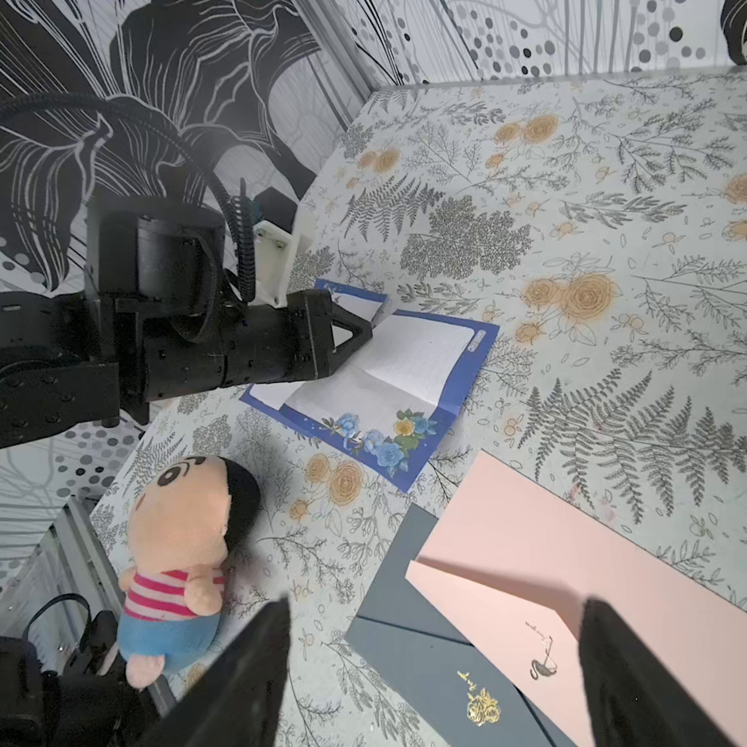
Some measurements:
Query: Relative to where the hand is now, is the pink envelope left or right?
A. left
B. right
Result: B. right
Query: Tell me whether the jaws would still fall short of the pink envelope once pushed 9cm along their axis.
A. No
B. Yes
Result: B. Yes
